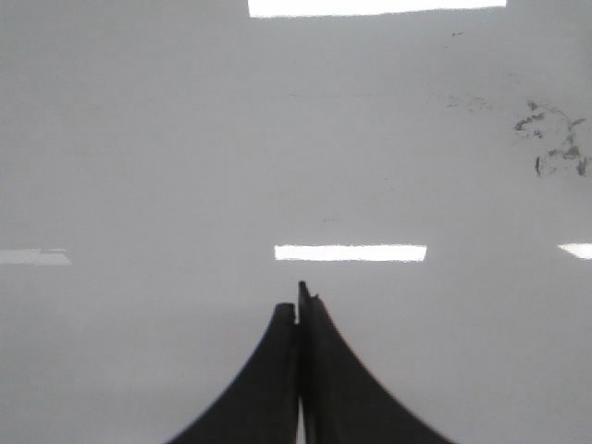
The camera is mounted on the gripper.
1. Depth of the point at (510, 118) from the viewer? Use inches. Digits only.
13.7
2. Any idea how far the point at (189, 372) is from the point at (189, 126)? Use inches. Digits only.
7.3
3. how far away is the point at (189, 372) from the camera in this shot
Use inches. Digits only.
13.0
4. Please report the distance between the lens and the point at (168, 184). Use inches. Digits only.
13.8
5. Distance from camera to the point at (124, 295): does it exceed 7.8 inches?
Yes
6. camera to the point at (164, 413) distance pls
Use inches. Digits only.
12.9
